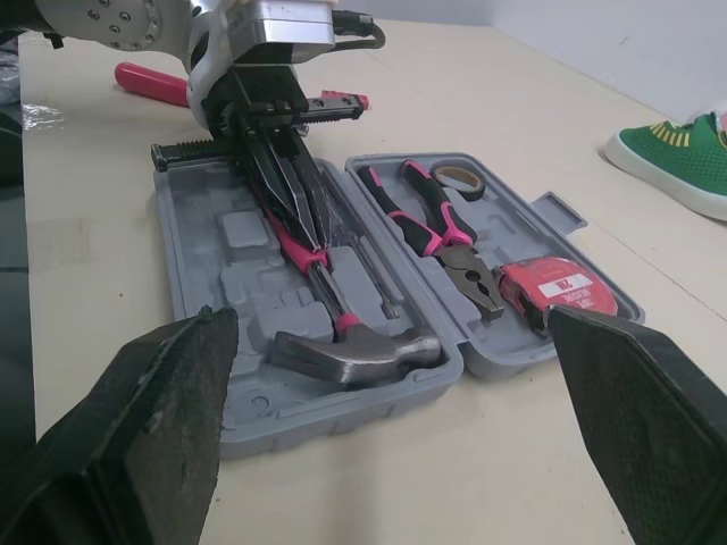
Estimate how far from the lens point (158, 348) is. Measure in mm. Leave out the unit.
69
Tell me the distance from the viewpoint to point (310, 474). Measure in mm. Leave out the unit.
174
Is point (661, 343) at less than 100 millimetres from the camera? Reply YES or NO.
YES
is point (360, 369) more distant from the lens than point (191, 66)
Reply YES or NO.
NO
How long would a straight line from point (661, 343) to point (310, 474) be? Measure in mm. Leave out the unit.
142
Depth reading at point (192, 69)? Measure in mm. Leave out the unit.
247
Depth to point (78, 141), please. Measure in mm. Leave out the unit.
318
